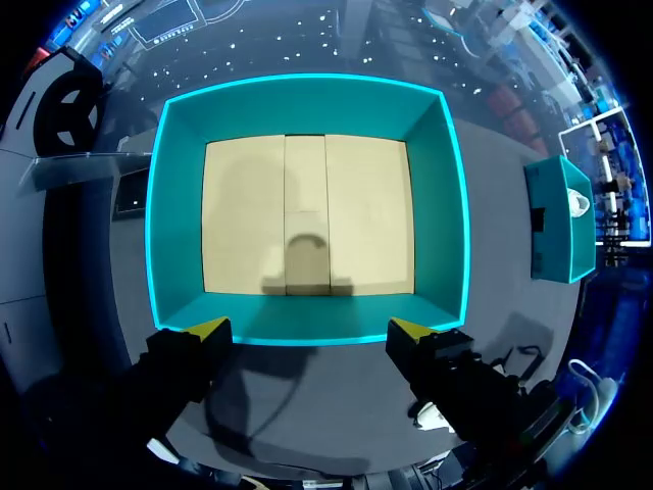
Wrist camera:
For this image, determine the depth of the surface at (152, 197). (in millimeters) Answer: 195 millimeters
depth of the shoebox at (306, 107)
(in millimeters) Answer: 255 millimeters
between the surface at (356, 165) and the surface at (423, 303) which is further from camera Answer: the surface at (356, 165)
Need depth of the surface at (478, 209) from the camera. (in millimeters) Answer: 346 millimeters
